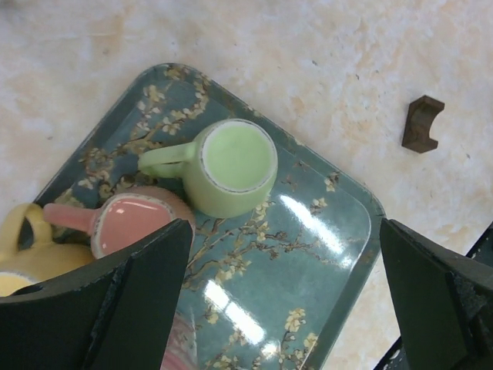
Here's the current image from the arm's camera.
If the handle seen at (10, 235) should be pushed away from the mug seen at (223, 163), do the fingers go on its right or left side in the camera image?

right

Viewing this photo the right way up, on which side of the mug does the handle appear: left or right?

left

